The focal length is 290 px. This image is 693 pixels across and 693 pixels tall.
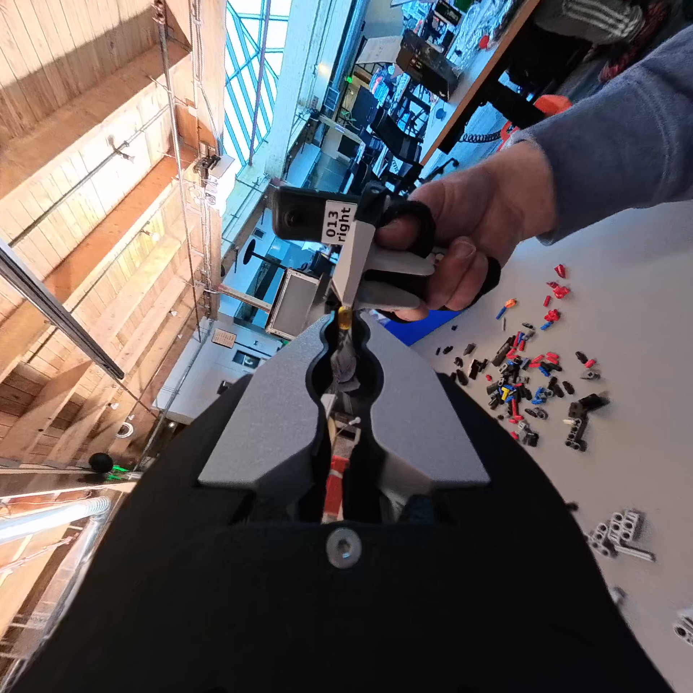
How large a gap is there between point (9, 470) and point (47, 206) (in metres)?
2.816

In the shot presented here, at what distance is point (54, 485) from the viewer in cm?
351.9

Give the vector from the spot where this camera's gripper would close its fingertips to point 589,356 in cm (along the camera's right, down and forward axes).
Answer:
(26.7, 2.6, 16.7)

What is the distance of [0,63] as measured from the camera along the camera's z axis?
199.2cm

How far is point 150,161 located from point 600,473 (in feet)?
17.537

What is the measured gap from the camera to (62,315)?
2852 millimetres

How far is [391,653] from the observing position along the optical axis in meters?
0.039

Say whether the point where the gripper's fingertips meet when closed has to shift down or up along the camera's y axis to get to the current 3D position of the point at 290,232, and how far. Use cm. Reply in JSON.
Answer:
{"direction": "up", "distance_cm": 9.1}

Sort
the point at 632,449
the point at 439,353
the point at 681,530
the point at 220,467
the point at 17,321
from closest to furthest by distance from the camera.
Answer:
the point at 220,467, the point at 681,530, the point at 632,449, the point at 439,353, the point at 17,321

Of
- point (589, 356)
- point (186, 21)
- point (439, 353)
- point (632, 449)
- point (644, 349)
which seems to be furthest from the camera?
point (186, 21)

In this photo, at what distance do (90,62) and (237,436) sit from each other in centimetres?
422.9

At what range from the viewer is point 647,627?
0.680 feet

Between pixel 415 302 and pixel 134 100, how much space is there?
4.200 metres

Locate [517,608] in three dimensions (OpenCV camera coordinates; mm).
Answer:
(25, 38, 43)

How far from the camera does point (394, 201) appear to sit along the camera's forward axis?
0.209 metres

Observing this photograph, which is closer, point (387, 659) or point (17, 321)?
point (387, 659)

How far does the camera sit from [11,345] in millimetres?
2749

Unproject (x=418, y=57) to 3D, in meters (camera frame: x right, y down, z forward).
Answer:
(0.343, -1.377, 1.384)

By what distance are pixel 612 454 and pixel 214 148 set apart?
5596 millimetres

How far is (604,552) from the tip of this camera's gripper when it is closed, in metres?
0.295

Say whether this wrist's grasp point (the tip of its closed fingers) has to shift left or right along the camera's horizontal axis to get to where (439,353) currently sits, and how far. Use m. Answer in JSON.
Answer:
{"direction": "right", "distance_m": 0.192}

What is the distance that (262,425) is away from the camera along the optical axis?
7.6 centimetres

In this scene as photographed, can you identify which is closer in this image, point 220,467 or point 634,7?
point 220,467

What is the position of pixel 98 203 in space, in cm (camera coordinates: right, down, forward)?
(-284.9, -164.7, 333.9)

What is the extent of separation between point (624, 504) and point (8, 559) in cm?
652.8

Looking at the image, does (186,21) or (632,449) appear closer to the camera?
(632,449)

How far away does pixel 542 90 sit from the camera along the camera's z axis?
6.632 ft
